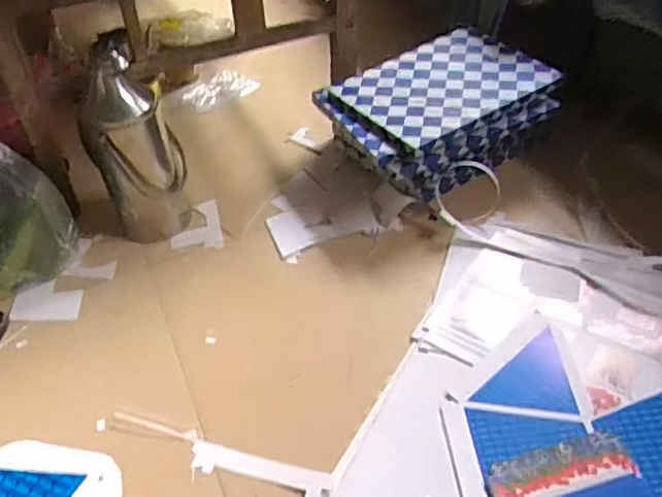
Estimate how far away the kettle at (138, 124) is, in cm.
123.3
